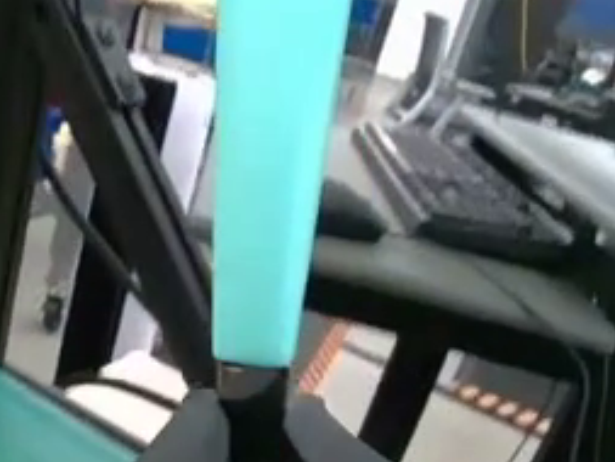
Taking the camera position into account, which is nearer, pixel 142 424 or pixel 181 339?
pixel 181 339

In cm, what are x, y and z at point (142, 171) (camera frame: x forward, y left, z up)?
(28.8, 6.1, 2.2)

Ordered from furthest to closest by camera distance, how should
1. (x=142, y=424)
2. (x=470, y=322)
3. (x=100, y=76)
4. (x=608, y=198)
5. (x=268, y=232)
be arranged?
(x=608, y=198) → (x=470, y=322) → (x=142, y=424) → (x=100, y=76) → (x=268, y=232)

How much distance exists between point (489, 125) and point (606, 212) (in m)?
0.336

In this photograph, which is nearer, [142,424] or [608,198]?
[142,424]

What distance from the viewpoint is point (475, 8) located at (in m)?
3.834

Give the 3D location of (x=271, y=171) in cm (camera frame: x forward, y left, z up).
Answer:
(8.4, 0.4, 0.6)

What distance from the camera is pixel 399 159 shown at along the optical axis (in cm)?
87.5

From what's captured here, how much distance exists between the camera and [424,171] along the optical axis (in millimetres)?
847

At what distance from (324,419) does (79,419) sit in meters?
0.254

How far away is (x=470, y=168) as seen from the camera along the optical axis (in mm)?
903

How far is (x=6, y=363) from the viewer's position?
0.347 meters

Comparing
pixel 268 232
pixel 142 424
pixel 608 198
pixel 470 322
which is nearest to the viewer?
pixel 268 232

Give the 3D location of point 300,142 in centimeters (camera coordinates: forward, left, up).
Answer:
(8.2, 0.1, 0.9)

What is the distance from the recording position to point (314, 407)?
0.331 ft

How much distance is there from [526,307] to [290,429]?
560mm

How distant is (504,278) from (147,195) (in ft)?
1.453

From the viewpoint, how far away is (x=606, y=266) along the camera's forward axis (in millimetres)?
653

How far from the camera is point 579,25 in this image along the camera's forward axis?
3.523ft

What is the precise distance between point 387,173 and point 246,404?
0.750m

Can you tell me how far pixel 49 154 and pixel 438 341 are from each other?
38.2cm

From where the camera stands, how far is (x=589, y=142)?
3.519 feet

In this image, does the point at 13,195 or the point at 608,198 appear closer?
the point at 13,195
